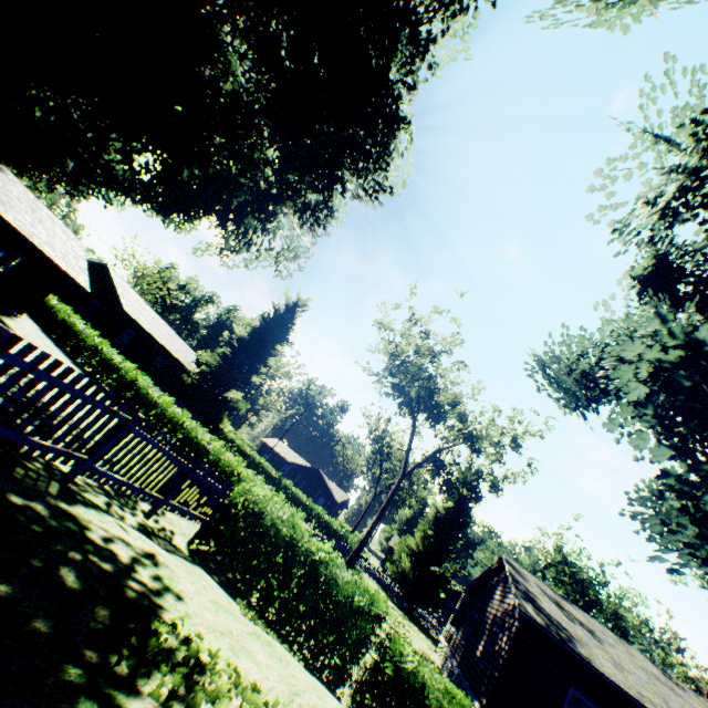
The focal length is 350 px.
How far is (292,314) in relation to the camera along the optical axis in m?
43.8

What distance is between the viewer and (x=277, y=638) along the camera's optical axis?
694cm

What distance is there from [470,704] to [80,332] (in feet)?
91.0

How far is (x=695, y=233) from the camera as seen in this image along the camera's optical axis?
11.9 meters

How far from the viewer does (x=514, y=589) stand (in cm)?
1438

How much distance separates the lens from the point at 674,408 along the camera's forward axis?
881 cm

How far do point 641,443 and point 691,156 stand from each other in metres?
9.06

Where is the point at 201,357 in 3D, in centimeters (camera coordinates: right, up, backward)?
(-1727, -44, -4019)

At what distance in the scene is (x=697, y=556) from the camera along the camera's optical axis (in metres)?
9.62

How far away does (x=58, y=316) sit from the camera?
24.8 meters

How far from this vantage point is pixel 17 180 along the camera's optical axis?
21.2 meters

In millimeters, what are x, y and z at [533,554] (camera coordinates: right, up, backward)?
(37800, -42220, -74438)

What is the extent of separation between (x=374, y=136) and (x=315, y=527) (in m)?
37.1

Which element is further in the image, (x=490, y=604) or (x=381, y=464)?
(x=381, y=464)

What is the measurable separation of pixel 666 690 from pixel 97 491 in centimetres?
2089

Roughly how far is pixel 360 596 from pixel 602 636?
14.3 m

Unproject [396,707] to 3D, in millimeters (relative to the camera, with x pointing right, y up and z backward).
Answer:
(853, -7083, -7094)

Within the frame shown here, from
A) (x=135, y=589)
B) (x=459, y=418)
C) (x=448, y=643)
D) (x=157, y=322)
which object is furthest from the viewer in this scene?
(x=157, y=322)

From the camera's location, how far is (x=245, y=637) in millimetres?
4789

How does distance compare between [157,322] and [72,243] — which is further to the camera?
[157,322]

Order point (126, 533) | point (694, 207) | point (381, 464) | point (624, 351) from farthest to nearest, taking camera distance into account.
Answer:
point (381, 464), point (694, 207), point (624, 351), point (126, 533)

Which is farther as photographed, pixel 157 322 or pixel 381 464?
pixel 381 464

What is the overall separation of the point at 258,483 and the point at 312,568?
9.43 meters
